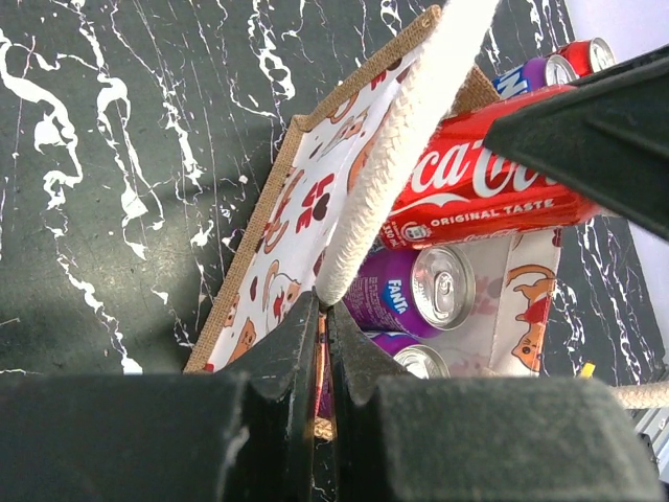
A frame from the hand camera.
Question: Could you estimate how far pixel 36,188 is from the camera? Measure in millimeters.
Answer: about 236 mm

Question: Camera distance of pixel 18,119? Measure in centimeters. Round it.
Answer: about 24 cm

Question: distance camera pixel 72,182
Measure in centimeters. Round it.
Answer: about 25 cm

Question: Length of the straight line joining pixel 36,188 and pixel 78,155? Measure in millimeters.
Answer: about 32 mm

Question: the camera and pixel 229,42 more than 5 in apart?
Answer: yes

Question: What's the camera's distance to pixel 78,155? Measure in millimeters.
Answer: about 250 mm

